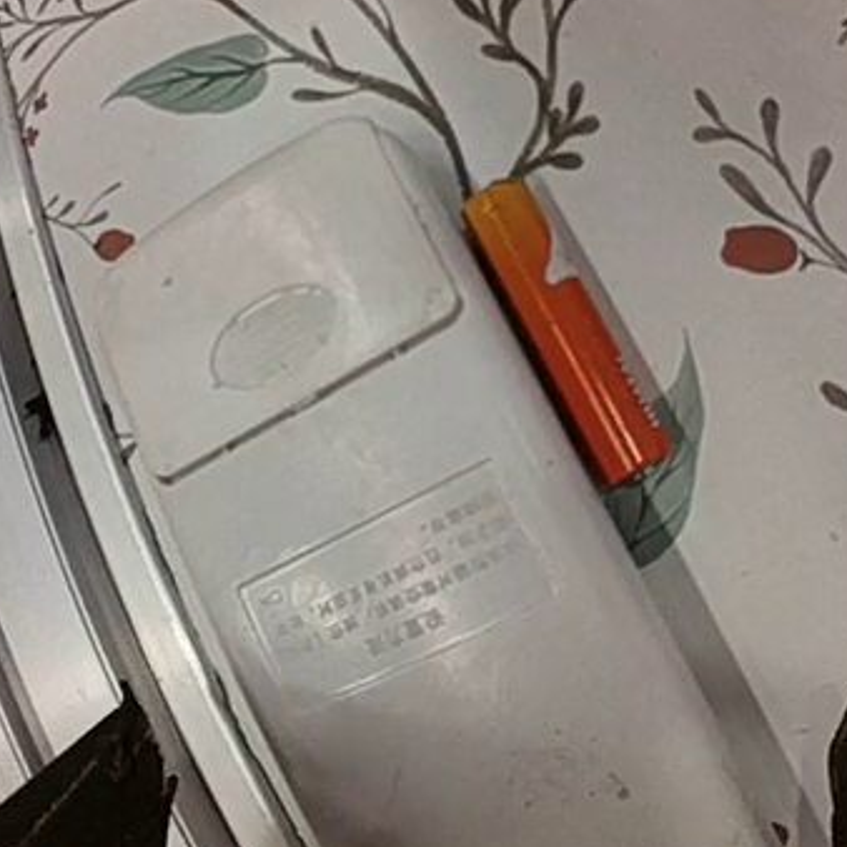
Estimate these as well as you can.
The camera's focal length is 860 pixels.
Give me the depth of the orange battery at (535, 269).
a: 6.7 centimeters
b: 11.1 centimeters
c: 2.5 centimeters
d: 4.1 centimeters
b
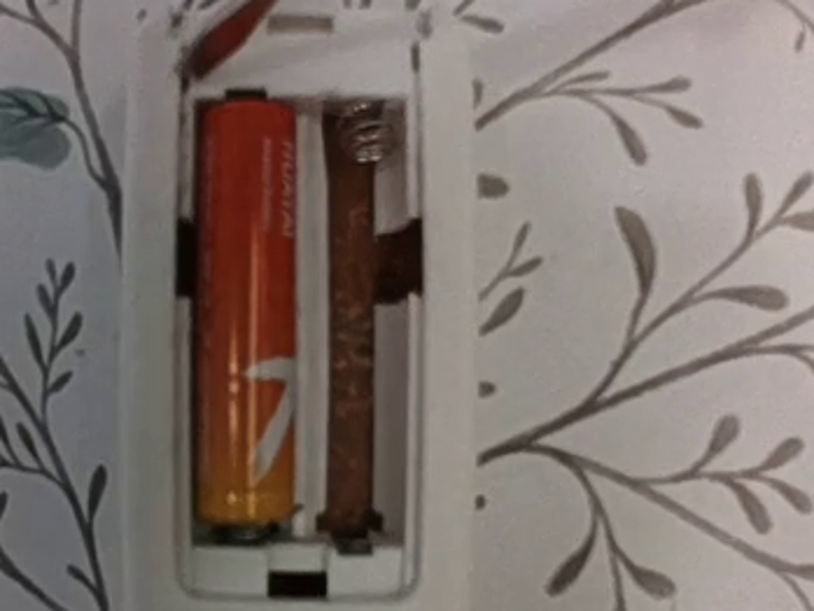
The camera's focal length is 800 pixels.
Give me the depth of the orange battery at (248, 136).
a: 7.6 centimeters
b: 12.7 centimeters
a
